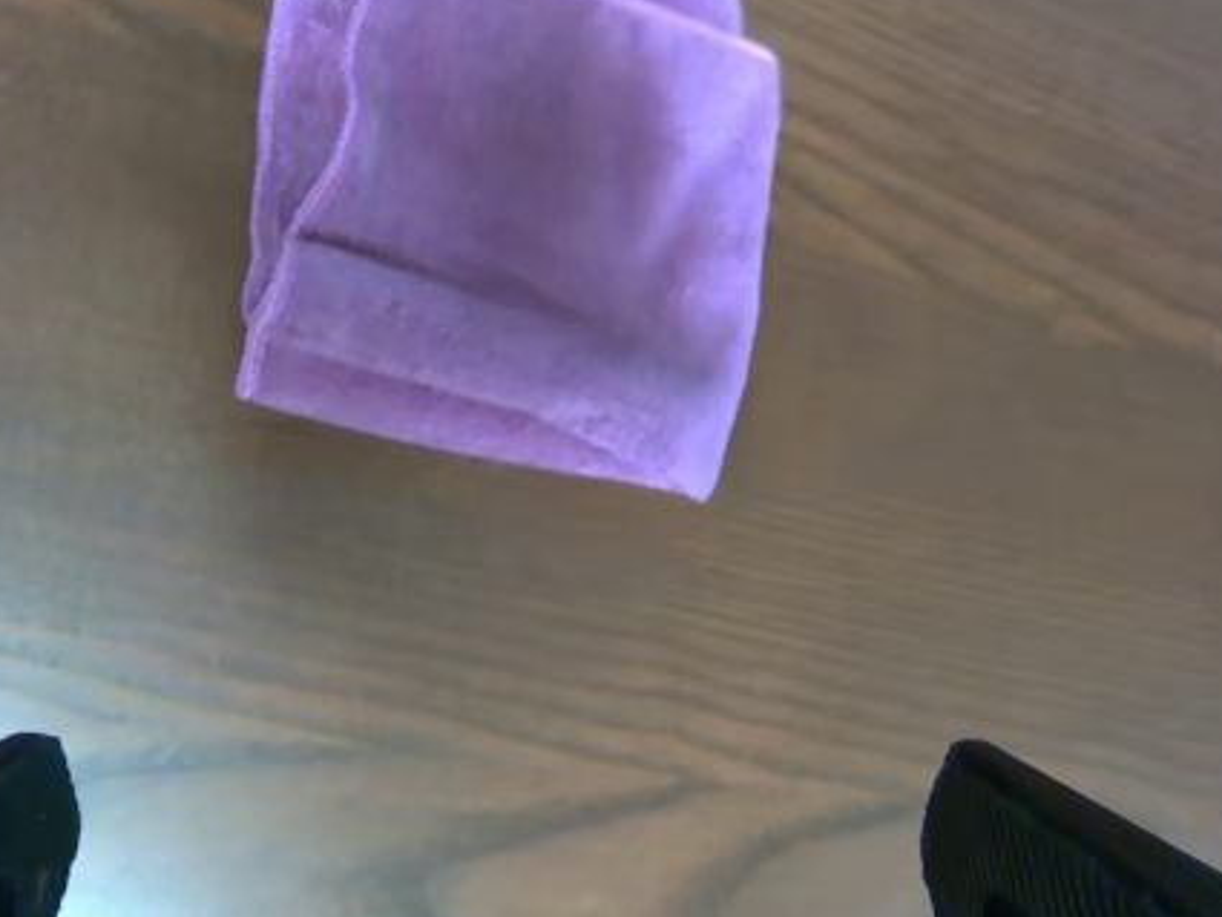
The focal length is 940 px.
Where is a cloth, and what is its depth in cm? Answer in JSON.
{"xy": [524, 96], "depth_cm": 26.3}
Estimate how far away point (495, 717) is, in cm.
27.0
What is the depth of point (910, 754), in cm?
31.4
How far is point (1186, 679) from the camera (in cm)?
35.6
